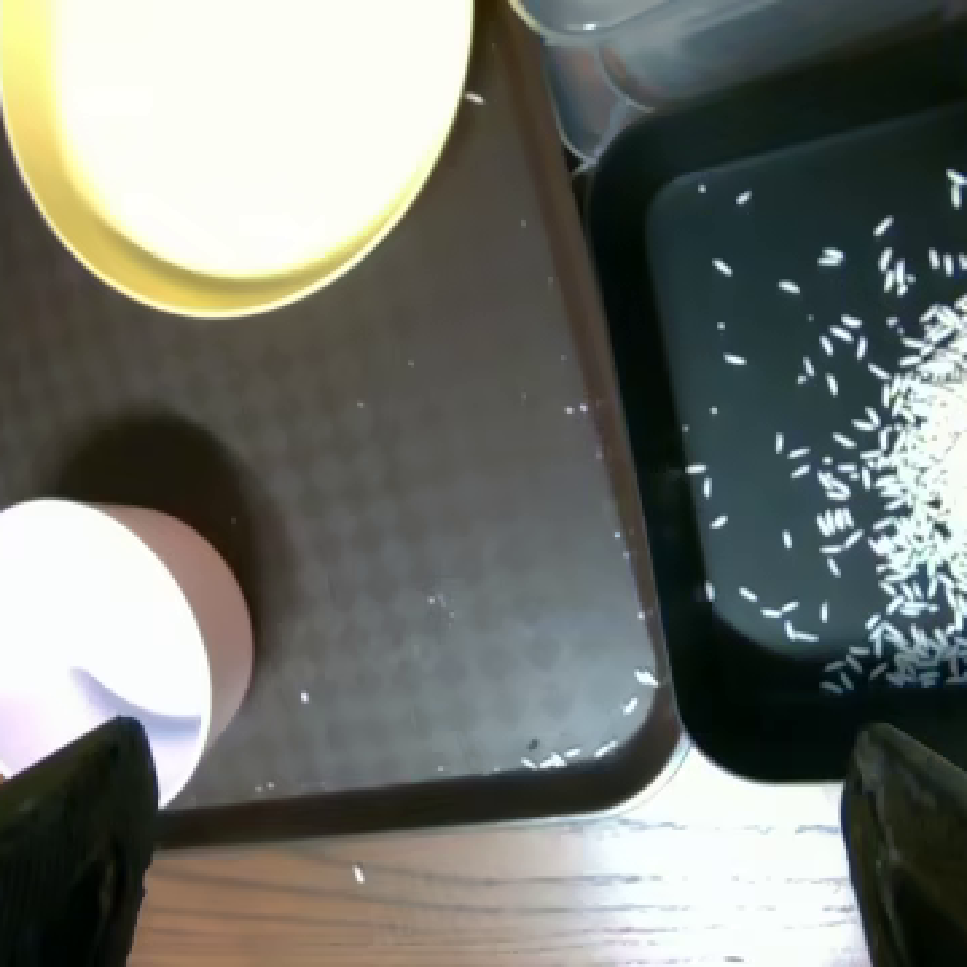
If the camera rolled a full turn around its lens axis, which side of the image would the yellow plate at pixel (224, 122) be on, left or right?
=> left
Starting from the centre of the picture, which direction leads toward the white paper cup at pixel (100, 621), right or left?
=> left
Relative to the white paper cup at pixel (100, 621), does the gripper go away from or toward it when sliding slightly left in the camera's view?
=> toward
